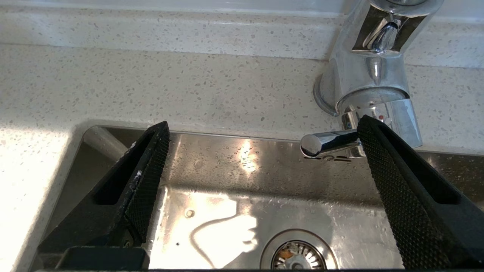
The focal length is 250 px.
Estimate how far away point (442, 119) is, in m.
0.22
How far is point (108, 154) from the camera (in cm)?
26.6
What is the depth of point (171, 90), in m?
0.24
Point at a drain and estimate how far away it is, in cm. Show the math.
Position in the image: (296, 250)
Opposite edges: (264, 249), (329, 249)
Size in the image = 329 - 264 = 65 px
Real size ≈ 10.2 cm
Depth = focal length * real size / size in the image = 250 * 10.2 / 65 = 39.2 cm
